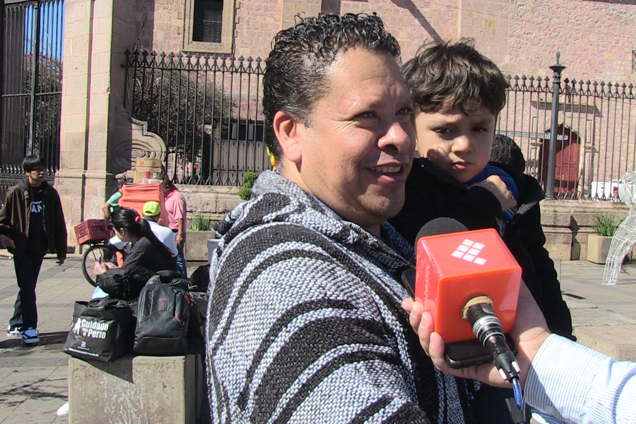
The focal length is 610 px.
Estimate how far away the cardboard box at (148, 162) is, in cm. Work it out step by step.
Edge pixels: (136, 162), (161, 162)
Physical size ≈ 41.5 cm
Apparent size = 161 - 136 = 25 px
Distance = focal length * physical size / apparent size = 610 * 41.5 / 25 = 1012.6 cm
